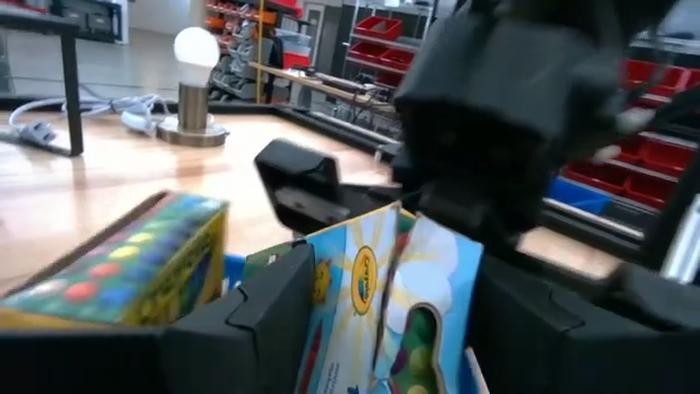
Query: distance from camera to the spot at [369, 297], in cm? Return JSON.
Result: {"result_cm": 9.1}
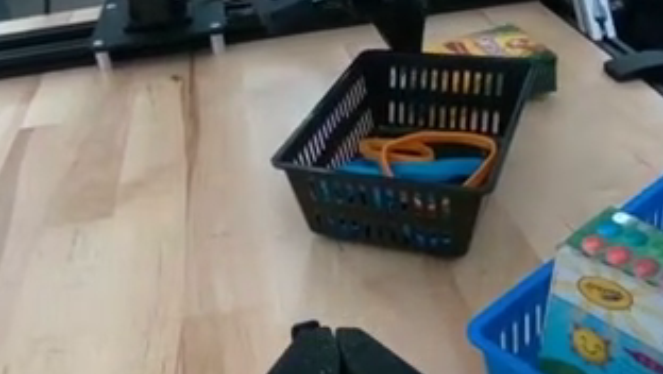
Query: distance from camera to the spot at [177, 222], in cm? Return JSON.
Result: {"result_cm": 41.5}
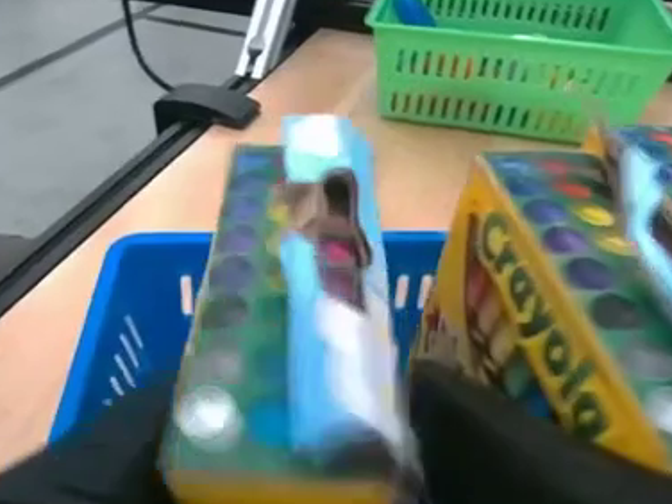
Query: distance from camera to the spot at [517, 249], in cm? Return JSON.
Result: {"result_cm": 10.1}
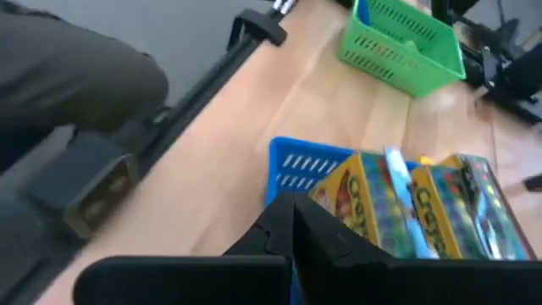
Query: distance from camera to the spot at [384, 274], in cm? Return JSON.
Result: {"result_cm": 3.8}
